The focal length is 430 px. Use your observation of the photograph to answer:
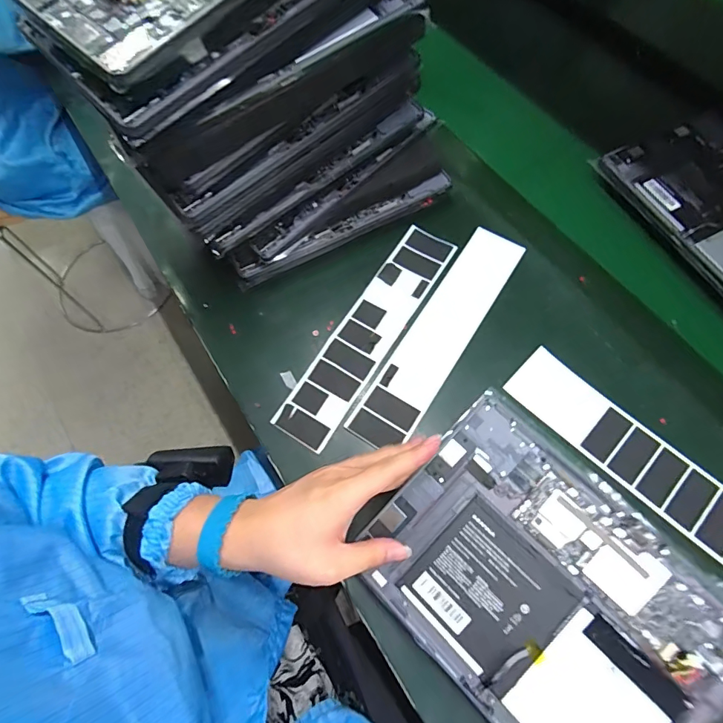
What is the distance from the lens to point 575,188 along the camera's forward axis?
0.54 meters

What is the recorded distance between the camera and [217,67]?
28.4cm

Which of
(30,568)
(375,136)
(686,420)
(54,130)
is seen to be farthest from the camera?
(54,130)

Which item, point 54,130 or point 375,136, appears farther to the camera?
point 54,130

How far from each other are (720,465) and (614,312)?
0.530ft

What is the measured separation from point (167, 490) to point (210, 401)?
2.997 feet

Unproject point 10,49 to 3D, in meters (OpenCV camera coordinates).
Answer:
(-0.489, -0.435, 0.593)

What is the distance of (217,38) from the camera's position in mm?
278

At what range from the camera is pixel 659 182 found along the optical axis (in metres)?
0.47

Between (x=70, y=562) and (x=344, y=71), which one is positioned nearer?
(x=70, y=562)

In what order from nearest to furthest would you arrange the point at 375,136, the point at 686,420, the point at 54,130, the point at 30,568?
the point at 30,568
the point at 686,420
the point at 375,136
the point at 54,130

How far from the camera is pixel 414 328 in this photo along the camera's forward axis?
1.431ft

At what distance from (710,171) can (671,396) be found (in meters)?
0.28

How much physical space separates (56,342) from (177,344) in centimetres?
36.3

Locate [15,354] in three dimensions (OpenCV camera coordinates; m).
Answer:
(-1.029, -0.021, 1.264)

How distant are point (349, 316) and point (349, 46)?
228mm

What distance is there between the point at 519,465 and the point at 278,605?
25.3cm

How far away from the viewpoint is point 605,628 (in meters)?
0.29

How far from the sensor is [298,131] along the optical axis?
0.38m

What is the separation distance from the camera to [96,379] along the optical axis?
1.25 metres

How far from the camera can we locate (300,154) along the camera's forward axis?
0.38m

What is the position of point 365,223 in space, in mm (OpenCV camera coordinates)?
(4, -150, 461)

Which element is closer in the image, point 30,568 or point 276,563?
point 30,568
